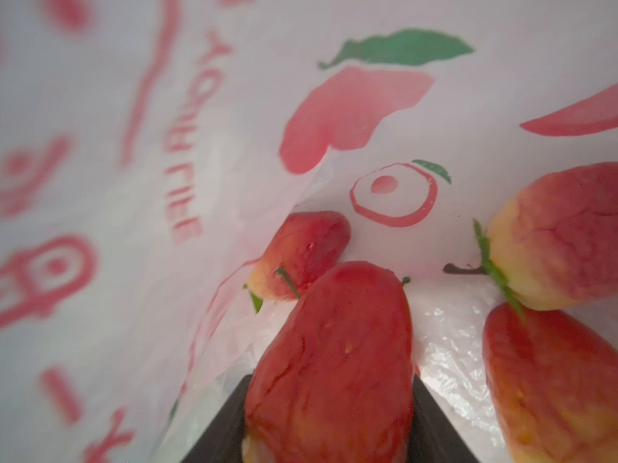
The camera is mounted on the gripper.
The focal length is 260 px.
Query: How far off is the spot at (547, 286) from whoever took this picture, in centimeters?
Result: 9.9 cm
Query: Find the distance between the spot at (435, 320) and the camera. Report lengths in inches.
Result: 5.7 in
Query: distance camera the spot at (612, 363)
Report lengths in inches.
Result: 3.7 in
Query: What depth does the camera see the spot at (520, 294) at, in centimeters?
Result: 11.3 cm
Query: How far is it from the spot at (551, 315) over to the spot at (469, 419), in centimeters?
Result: 6.6 cm
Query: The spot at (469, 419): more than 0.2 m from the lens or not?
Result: no
